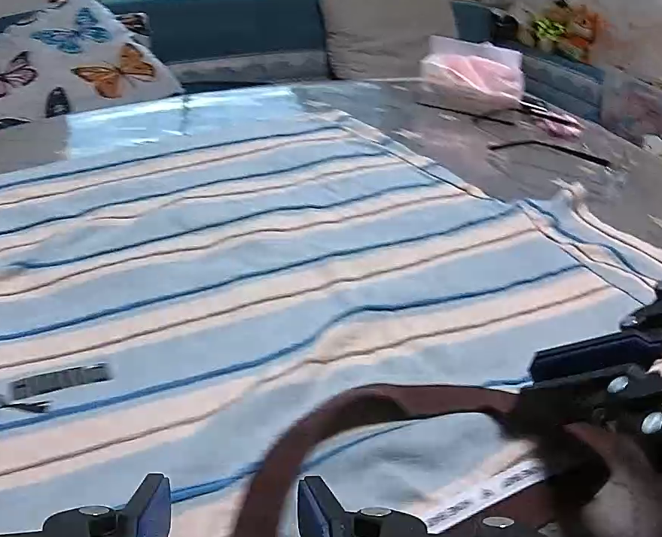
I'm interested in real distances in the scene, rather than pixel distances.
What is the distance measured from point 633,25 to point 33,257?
242.4 centimetres

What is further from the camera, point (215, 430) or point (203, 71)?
point (203, 71)

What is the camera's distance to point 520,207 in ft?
1.280

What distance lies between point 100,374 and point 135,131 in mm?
350

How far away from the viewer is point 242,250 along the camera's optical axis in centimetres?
32.8

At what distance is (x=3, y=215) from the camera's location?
35.0 cm

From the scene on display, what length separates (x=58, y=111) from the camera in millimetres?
1336

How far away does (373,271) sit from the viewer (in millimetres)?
318

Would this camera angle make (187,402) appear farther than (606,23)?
No

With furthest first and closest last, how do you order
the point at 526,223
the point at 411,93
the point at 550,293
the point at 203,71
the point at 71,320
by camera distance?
the point at 203,71 → the point at 411,93 → the point at 526,223 → the point at 550,293 → the point at 71,320

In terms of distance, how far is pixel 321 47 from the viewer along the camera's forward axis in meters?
2.071

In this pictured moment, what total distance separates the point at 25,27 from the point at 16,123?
1.263 ft

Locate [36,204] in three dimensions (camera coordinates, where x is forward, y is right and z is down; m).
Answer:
(0.368, -0.212, -0.053)

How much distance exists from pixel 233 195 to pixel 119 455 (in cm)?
23.9

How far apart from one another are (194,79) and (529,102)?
146.6cm

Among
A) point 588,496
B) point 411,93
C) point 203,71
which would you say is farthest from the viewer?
point 203,71

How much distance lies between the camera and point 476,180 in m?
0.464

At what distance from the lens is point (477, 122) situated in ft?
2.041

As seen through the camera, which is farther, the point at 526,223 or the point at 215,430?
the point at 526,223

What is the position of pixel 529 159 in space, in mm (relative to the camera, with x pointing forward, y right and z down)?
(534, 200, -113)

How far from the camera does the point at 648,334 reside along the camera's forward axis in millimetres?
195

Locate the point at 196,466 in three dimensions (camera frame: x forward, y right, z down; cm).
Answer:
(18.7, -4.7, 7.1)

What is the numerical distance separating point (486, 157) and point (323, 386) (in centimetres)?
36.3
